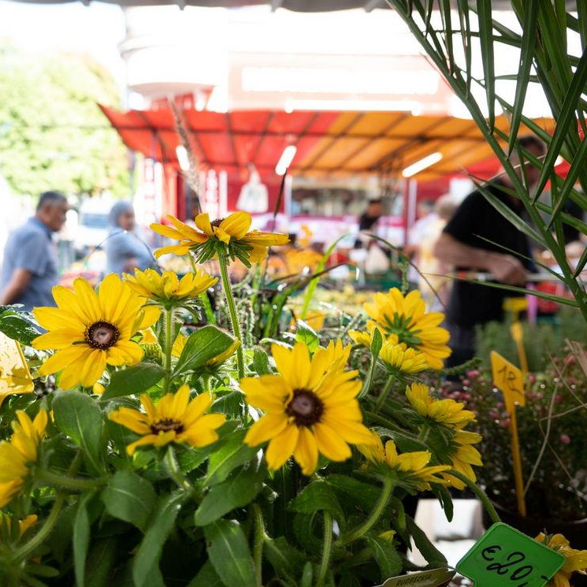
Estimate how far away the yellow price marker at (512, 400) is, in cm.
92.4
